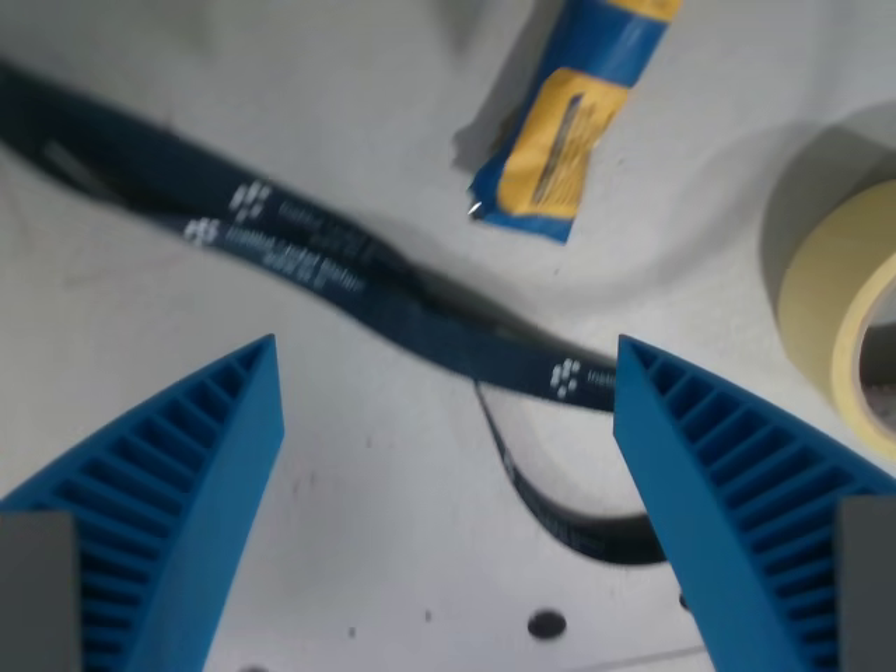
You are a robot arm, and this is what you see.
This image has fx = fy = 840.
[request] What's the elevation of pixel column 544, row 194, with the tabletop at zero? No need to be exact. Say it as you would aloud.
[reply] three centimetres
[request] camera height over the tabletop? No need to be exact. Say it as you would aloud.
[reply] thirty-one centimetres
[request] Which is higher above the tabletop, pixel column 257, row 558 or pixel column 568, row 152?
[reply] pixel column 568, row 152
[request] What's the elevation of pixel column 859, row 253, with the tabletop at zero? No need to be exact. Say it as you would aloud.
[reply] three centimetres
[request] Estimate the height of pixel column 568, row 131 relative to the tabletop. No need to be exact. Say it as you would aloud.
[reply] three centimetres
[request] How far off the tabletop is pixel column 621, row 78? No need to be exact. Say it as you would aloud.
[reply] three centimetres
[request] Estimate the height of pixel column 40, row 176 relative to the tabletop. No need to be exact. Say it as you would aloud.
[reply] zero centimetres
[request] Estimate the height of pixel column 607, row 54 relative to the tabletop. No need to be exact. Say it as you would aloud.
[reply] three centimetres
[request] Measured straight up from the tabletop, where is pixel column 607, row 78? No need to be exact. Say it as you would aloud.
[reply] three centimetres
